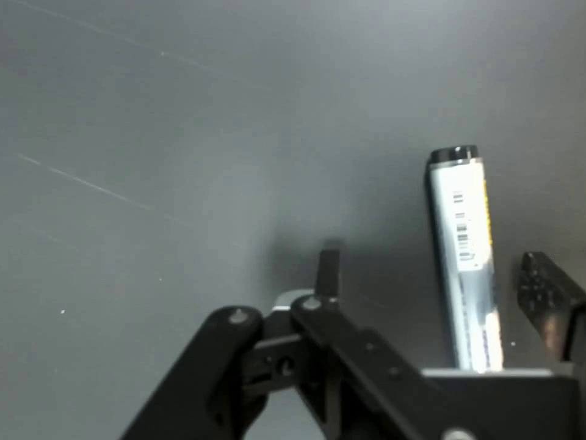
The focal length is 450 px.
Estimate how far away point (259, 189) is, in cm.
17.7
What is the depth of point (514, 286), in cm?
17.5
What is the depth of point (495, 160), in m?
0.17
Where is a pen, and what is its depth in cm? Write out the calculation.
Pixel: (466, 257)
Endpoints: (437, 263), (493, 256)
Apparent span = sqrt((493 - 437)^2 + (263 - 256)^2) = 56 px
True span: about 2.0 cm
Depth = focal length * true span / apparent span = 450 * 2.0 / 56 = 16.1 cm
